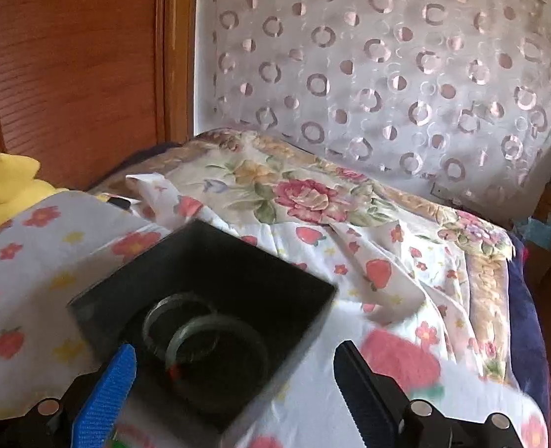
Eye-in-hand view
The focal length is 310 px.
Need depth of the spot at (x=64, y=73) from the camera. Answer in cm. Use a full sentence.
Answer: The camera is separated from the spot at (x=64, y=73) by 68.0 centimeters.
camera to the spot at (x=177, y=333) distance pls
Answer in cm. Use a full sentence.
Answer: The z-distance from the camera to the spot at (x=177, y=333) is 19.2 centimeters.
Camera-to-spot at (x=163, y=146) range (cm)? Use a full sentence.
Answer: The estimated depth of the spot at (x=163, y=146) from the camera is 118.8 centimeters.
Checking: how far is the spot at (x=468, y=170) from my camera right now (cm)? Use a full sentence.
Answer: By my estimate, the spot at (x=468, y=170) is 160.9 centimeters from the camera.
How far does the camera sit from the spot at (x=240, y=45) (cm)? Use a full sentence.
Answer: By my estimate, the spot at (x=240, y=45) is 180.7 centimeters from the camera.
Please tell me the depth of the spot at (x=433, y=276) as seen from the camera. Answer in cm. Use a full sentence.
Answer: The distance between the camera and the spot at (x=433, y=276) comes out to 75.4 centimeters.
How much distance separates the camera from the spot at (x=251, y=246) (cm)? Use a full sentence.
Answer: The range from the camera to the spot at (x=251, y=246) is 22.3 centimeters.
